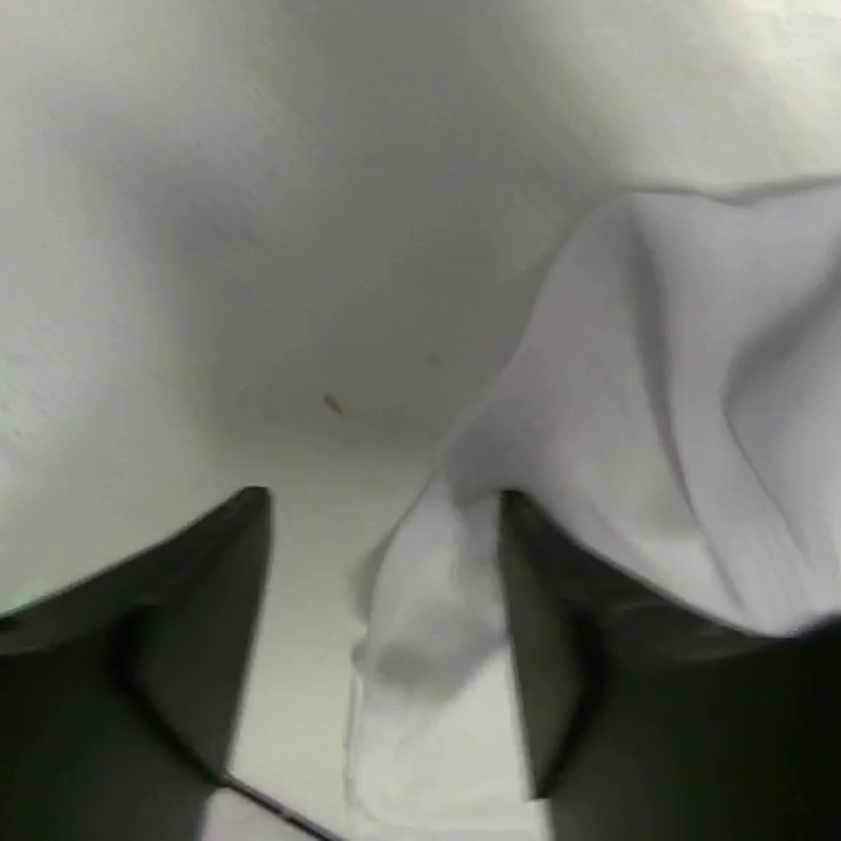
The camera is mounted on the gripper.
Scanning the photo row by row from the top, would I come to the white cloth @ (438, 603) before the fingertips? no
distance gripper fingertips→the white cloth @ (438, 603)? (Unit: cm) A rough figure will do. around 7 centimetres
